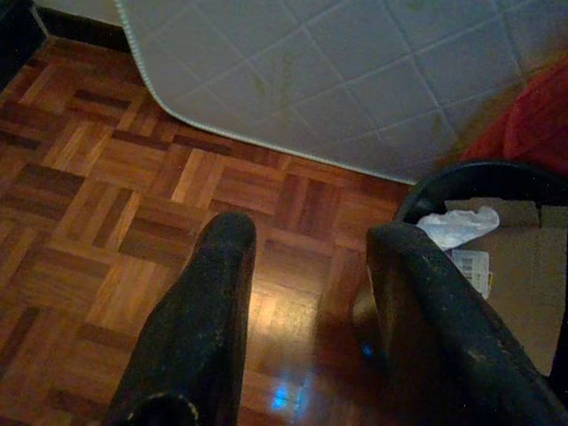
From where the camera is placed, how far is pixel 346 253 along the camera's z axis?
65.1 cm

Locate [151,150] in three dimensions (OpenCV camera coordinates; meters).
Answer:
(-0.270, -0.123, 0.708)

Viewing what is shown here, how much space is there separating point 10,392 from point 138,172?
1.297 ft

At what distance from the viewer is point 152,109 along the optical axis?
0.747 meters

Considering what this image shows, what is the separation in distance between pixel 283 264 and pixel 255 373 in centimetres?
18.2

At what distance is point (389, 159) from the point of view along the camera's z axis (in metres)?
0.659

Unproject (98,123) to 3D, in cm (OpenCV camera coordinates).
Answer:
(-38.7, -18.1, 72.6)

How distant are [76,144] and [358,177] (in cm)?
55.9

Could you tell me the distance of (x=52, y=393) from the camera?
0.526 meters

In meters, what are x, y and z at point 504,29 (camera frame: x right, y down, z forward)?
(0.248, -0.210, 0.411)

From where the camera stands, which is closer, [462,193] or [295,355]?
[462,193]

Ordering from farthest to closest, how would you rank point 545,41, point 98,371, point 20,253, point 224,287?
point 20,253
point 98,371
point 545,41
point 224,287

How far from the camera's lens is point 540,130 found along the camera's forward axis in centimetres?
38.0

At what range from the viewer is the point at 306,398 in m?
0.548

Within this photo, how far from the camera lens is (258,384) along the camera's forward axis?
0.552 metres

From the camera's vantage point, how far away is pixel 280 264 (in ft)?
2.077

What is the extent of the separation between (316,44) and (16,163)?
0.602 meters

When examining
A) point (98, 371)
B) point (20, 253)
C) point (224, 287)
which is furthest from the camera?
point (20, 253)

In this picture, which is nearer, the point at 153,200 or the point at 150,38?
the point at 150,38

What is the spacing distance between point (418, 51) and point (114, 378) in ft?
2.077

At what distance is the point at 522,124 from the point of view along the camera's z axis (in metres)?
0.397

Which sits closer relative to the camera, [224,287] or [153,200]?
[224,287]

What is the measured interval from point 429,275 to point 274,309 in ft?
1.820
